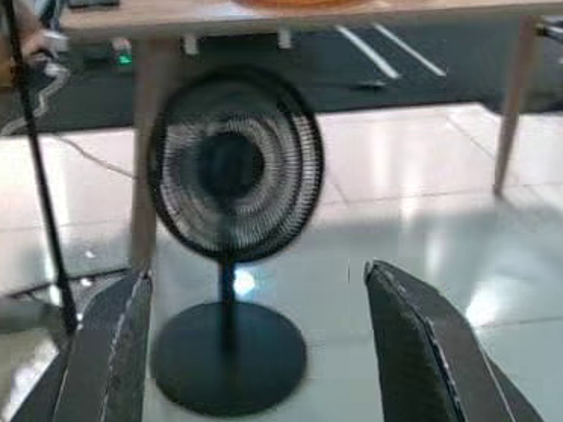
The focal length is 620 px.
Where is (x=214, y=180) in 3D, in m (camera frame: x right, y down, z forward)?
(-0.106, -0.047, 0.956)

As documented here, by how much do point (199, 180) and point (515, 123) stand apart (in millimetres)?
1023

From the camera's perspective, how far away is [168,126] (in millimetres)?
923

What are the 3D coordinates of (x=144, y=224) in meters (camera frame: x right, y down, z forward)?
(-0.221, 0.022, 0.978)

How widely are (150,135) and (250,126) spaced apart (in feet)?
0.52

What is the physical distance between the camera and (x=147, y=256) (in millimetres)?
1001

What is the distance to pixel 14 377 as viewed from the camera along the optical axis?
2.208 ft

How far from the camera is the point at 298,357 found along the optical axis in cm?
119.2

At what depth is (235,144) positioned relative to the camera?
964mm

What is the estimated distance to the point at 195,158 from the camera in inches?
37.40

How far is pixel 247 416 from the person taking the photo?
42.61 inches

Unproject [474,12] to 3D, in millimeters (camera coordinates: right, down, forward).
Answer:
(261, -272, 876)

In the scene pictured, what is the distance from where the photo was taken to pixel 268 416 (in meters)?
1.09

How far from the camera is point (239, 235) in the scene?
966mm
